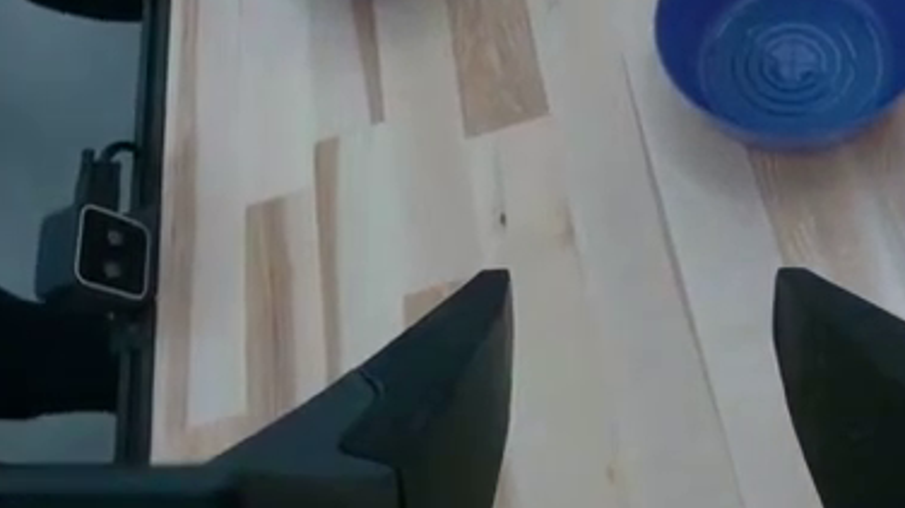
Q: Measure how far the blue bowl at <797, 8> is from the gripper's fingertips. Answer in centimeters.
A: 30.2 centimeters.
